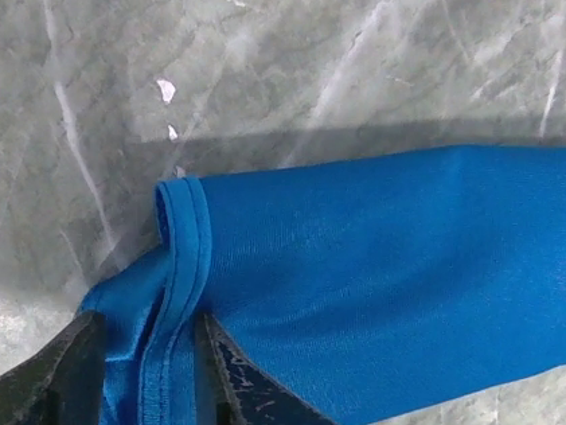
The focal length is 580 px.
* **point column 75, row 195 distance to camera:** 133 mm
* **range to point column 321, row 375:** 163 mm
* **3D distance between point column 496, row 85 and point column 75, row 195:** 116 mm
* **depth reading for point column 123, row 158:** 134 mm
